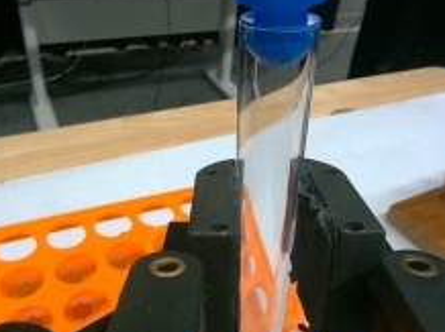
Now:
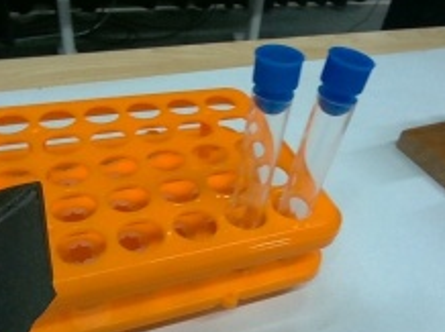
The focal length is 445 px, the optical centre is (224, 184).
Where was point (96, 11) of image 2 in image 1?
[68, 54]
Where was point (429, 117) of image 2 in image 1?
[417, 181]
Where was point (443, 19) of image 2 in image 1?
[411, 48]
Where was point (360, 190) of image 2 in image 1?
hidden
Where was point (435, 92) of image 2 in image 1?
[418, 150]
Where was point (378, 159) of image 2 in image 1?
hidden
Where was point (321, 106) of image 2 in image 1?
hidden
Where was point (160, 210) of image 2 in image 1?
out of view
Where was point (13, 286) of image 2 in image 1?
on the gripper
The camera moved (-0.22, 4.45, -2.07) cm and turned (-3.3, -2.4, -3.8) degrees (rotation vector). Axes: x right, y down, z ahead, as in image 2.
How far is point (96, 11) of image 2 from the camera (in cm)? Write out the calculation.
Match in image 1: (68, 54)
Lens distortion: small
Without the rotation = (68, 54) rotated by (3.3, 2.4, 3.8) degrees = (96, 18)
Shift in y = 18 - 11 = 7 px, too small to triangulate
Depth: about 204.4 cm
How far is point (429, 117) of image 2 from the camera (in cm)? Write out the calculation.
Match in image 1: (417, 181)
Lens distortion: small
Without the rotation = (417, 181) rotated by (3.3, 2.4, 3.8) degrees = (440, 169)
Shift in y = 169 - 117 = 52 px
Pixels from centre = 169 - 184 = -15 px
Depth = (focal length * move down - pixels from centre * move ahead) / shift = (445 * 4.45 - (-15) * (-2.07)) / 52 = (1980.25 - 31.05) / 52 = 1949.2 / 52 = 37.5 cm
